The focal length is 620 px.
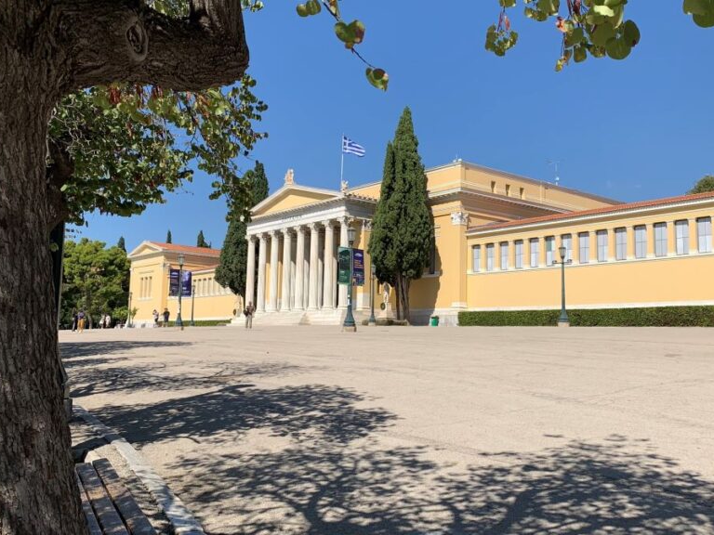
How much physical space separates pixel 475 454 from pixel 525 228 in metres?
35.3

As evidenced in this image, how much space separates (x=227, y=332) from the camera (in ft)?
97.3

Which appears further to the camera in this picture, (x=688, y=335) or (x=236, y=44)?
(x=688, y=335)

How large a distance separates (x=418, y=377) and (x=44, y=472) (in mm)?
8080

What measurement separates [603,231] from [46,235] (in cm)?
3640

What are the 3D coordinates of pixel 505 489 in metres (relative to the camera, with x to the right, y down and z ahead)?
(1.02, 1.52, 4.27)

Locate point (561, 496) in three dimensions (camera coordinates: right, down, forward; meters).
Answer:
(1.35, 1.51, 4.10)

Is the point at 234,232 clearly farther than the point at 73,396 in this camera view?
Yes

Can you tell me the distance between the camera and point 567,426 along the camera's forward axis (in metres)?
6.21

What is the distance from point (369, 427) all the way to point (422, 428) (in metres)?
0.55

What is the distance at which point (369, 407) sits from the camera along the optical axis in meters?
7.58

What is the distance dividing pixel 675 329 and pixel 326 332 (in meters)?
14.7

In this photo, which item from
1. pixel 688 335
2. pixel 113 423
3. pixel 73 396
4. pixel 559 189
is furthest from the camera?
pixel 559 189

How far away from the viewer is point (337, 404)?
784cm

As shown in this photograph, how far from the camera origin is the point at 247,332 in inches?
1208

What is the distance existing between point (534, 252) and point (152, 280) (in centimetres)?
4764

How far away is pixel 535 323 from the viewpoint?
3591 centimetres

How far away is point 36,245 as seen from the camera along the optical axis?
2557 mm

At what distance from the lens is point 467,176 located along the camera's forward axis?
4298 centimetres

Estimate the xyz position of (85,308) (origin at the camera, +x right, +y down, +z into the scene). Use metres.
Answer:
(-29.36, 4.49, 67.78)

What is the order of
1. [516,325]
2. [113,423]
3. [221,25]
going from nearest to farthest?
1. [221,25]
2. [113,423]
3. [516,325]

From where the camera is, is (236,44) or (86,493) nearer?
(236,44)

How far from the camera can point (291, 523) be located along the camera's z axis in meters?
3.77
